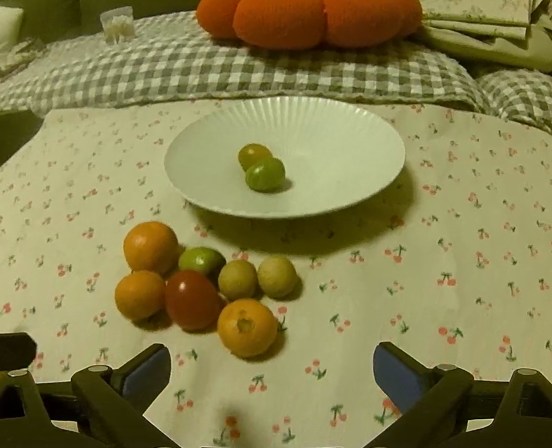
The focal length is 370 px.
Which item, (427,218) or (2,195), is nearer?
(427,218)

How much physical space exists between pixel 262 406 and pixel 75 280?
0.608 feet

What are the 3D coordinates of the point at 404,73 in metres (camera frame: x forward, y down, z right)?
(0.458, -0.210, 0.175)

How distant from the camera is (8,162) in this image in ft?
1.472

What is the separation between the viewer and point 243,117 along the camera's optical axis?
0.386 meters

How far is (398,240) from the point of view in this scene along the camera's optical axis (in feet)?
0.897

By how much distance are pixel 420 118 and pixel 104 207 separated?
0.369m

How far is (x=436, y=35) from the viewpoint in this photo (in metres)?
0.551

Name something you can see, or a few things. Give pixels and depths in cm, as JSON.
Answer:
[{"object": "white plate", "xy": [352, 136], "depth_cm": 35.4}]

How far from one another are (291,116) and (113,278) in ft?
0.808

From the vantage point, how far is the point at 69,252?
0.293m

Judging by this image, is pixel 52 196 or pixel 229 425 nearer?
pixel 229 425

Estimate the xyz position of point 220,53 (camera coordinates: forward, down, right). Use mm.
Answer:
(508, -258, -82)

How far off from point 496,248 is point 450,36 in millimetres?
464

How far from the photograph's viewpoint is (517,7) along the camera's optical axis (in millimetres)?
457

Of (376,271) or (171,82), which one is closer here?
(376,271)

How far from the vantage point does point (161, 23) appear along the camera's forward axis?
2.628ft

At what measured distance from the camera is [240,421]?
0.178 meters
